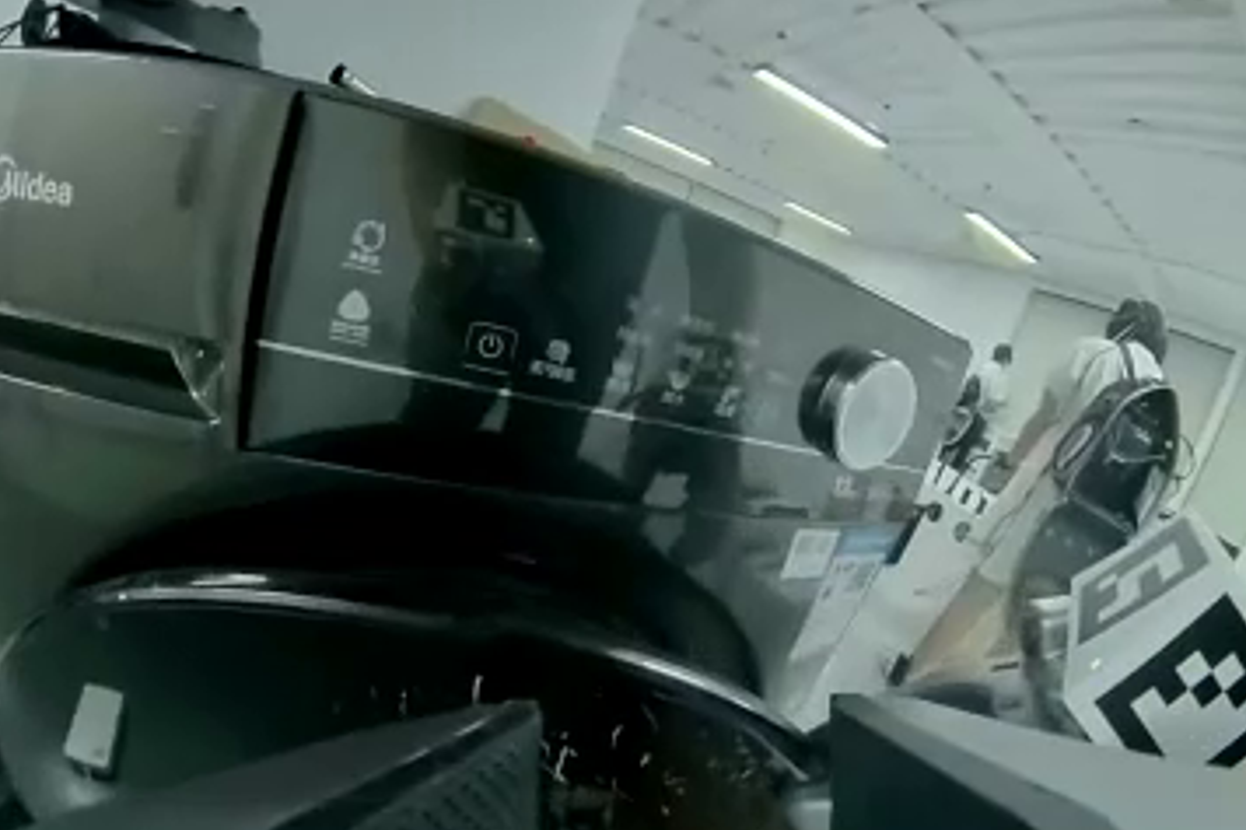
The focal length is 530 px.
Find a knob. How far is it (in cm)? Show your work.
Pixel: (855, 418)
Edge pixels: (834, 456), (885, 356)
Size in pixels = √((885 - 834)² + (456 - 356)²) = 112 px
Real size ≈ 5.9 cm
Distance = focal length × real size / size in pixels = 530 × 5.9 / 112 = 27.9 cm
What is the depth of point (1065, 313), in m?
5.083
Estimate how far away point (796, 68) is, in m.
3.399
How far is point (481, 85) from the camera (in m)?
1.292
